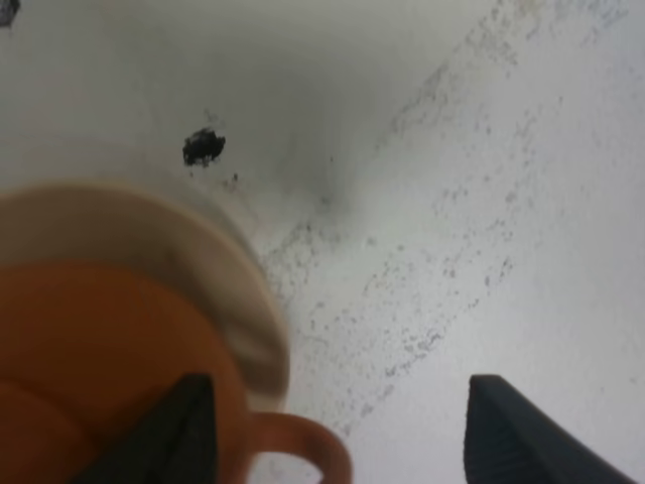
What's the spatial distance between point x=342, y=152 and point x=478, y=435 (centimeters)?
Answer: Roughly 9.6 cm
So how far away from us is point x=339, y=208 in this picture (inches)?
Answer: Roughly 7.1 in
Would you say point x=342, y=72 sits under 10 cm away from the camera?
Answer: No
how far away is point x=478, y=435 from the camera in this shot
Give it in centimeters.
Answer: Roughly 10.6 cm
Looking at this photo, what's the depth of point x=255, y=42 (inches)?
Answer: Roughly 6.6 in
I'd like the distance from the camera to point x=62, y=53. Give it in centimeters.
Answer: Roughly 16.7 cm
